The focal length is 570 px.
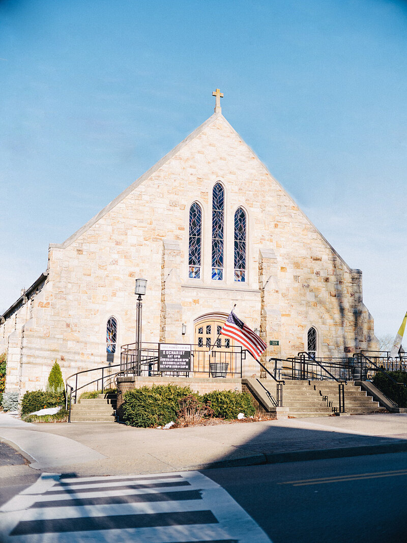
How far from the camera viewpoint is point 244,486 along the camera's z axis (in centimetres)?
774

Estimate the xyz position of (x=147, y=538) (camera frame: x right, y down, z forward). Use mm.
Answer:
(-547, 2617, 5621)

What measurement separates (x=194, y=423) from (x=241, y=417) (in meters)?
1.68

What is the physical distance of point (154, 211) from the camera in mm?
24125

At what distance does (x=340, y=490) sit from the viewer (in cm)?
733

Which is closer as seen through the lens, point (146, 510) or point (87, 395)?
point (146, 510)

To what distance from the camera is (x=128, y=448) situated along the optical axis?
37.6 feet

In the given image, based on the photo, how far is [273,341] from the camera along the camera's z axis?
2398cm

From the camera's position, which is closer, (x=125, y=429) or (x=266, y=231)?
(x=125, y=429)

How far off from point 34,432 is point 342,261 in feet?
55.7

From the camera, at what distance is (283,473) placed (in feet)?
28.7

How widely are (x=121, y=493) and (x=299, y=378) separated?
1620cm

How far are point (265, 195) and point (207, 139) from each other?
3670mm

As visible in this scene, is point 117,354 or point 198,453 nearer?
point 198,453

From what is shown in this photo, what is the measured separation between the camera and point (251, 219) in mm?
25625

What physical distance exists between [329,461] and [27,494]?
5.10 m

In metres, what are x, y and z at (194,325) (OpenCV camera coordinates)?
(-0.39, 2.28, 23.95)

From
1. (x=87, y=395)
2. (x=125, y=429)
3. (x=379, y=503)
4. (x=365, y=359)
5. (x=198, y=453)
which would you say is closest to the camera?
(x=379, y=503)

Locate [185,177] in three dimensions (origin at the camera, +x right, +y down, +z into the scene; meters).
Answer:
(-0.78, -4.07, 24.88)

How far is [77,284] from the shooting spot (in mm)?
22312

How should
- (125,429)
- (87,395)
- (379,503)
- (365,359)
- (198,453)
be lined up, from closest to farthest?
1. (379,503)
2. (198,453)
3. (125,429)
4. (87,395)
5. (365,359)

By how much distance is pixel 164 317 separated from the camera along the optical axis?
75.5 ft

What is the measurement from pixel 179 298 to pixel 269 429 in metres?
10.2
